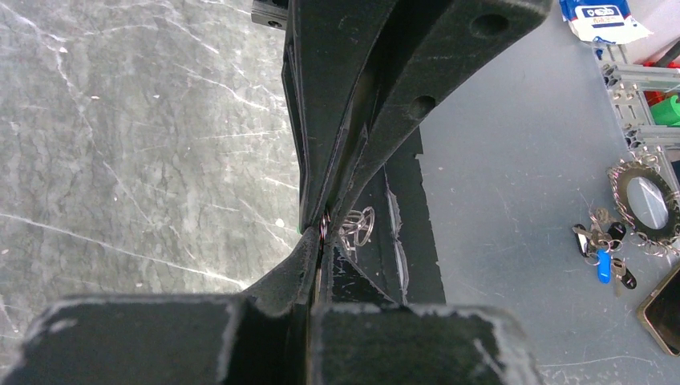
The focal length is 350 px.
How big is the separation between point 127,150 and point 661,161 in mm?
807

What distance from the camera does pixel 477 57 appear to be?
86 millimetres

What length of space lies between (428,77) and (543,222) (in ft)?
1.581

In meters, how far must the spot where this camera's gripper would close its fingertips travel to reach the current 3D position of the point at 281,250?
0.263

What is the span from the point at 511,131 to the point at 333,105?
50.0cm

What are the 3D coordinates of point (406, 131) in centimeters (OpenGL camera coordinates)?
(2.2, 2.1, -11.4)

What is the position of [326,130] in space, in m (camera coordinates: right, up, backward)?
(-0.004, 0.021, -0.112)

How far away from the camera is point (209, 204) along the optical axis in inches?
15.69

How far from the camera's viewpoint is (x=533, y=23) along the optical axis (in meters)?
0.075

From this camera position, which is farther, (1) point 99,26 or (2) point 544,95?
(2) point 544,95

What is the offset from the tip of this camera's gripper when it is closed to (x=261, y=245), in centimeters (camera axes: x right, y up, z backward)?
(-8.3, -4.1, -24.9)

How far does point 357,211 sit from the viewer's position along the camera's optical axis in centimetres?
42.9

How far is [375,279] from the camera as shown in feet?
1.360

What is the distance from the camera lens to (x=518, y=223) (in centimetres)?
47.9

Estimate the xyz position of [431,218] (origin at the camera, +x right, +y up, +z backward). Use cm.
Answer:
(12.1, -3.1, -45.1)

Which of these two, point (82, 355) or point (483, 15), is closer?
point (82, 355)

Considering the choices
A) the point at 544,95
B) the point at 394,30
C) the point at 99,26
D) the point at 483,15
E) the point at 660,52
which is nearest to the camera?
the point at 483,15

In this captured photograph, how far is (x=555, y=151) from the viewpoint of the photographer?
53.2 cm

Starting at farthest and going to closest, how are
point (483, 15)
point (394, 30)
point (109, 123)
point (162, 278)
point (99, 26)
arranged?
point (99, 26), point (109, 123), point (162, 278), point (394, 30), point (483, 15)

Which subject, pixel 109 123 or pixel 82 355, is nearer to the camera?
pixel 82 355

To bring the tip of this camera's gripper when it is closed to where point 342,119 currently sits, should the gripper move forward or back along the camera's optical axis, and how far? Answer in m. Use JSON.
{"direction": "back", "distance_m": 0.040}

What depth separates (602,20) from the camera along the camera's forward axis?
626 millimetres

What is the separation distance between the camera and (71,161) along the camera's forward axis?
0.379 metres

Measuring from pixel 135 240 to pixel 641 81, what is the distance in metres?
0.835

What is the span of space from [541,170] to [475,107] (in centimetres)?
13.7

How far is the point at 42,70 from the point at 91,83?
0.052 metres

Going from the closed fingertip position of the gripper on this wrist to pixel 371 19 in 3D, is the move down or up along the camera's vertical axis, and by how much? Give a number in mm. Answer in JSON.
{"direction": "up", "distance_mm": 57}
